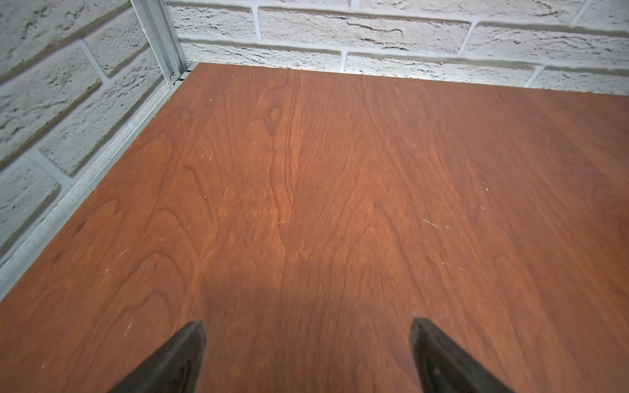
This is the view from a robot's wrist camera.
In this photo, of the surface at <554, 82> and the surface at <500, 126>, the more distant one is the surface at <554, 82>.
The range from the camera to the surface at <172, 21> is 35.4 centimetres.
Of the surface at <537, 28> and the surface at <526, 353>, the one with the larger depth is the surface at <537, 28>.
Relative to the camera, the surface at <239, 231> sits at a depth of 18.9 centimetres.
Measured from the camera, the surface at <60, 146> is 23.5 centimetres away.
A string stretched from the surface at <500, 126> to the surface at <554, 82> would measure 20.1 centimetres.
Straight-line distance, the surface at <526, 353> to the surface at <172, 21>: 55.4 centimetres.
